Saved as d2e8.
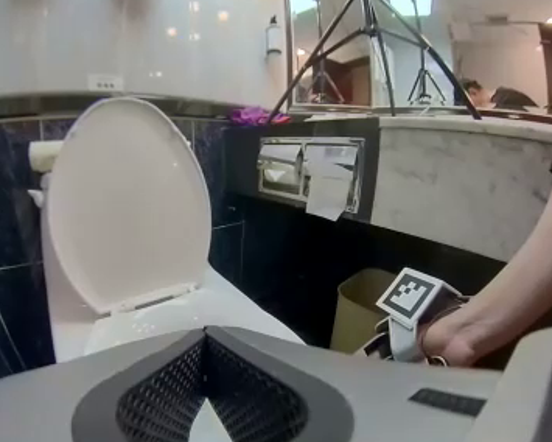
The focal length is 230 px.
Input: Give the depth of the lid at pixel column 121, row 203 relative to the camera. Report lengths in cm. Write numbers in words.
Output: forty centimetres
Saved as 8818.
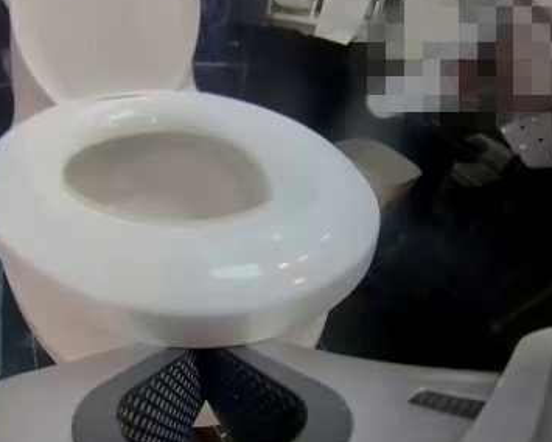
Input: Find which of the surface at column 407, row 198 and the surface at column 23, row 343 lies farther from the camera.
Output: the surface at column 407, row 198
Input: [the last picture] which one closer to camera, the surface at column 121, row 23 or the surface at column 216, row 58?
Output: the surface at column 121, row 23
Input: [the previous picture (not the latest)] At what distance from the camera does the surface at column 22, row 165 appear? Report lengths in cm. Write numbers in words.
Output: thirty-six centimetres
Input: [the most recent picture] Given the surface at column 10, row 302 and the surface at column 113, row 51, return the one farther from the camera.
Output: the surface at column 10, row 302
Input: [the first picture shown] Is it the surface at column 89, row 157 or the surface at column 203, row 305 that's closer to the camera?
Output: the surface at column 89, row 157
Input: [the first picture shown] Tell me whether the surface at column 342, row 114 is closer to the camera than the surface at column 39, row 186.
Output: no
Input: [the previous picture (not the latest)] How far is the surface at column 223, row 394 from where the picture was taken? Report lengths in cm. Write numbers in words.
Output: nine centimetres
